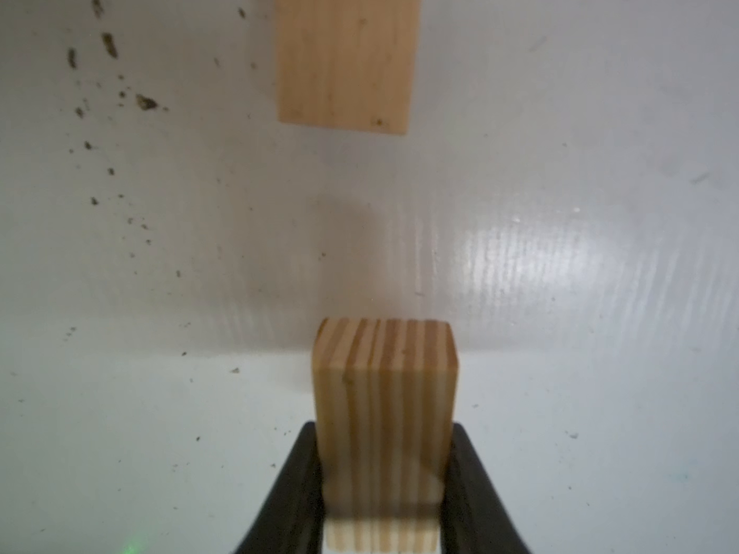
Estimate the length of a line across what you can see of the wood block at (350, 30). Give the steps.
Physical size ≈ 2.9 cm
Edge pixels: (276, 30), (418, 30)
Apparent size = 418 - 276 = 142 px
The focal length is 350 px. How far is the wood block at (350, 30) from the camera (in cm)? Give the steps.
Depth = focal length · physical size / apparent size = 350 · 2.9 / 142 = 7.1 cm
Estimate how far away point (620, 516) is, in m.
0.14
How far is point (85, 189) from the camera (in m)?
0.10
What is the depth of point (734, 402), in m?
0.12
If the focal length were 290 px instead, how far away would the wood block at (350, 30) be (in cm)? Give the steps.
Depth = focal length · physical size / apparent size = 290 · 2.9 / 142 = 5.9 cm
